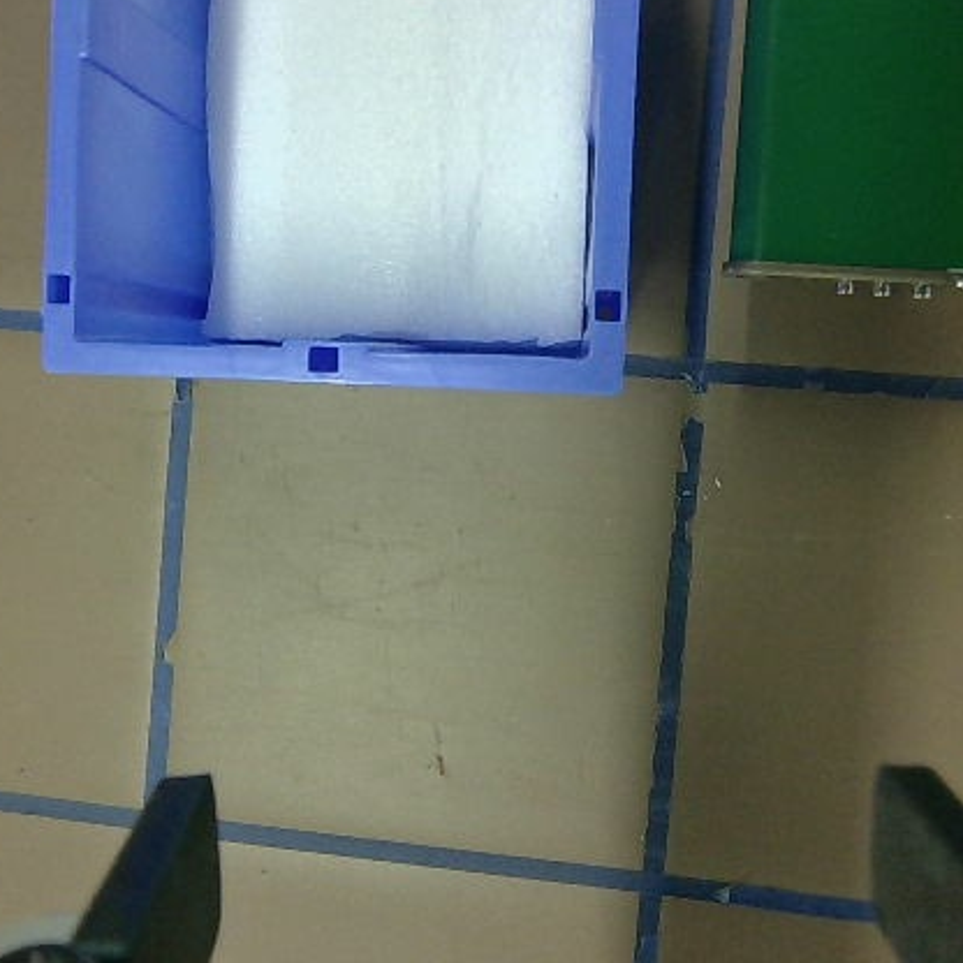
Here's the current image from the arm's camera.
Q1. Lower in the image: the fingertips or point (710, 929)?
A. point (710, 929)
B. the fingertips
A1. A.

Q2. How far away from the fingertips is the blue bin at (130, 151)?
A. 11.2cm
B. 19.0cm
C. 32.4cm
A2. C.

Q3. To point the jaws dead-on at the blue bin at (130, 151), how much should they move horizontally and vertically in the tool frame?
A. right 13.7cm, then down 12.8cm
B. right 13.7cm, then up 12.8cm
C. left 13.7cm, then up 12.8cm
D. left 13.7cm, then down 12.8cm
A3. C.

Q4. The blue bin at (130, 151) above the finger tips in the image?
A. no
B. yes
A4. B.

